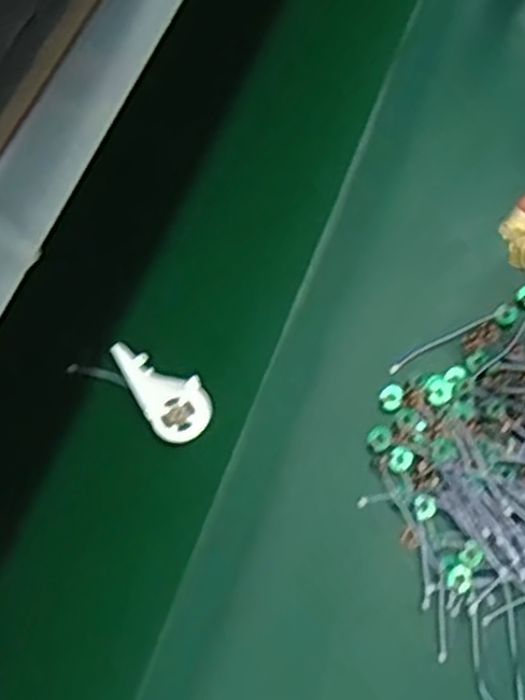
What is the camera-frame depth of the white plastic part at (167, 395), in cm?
64.4
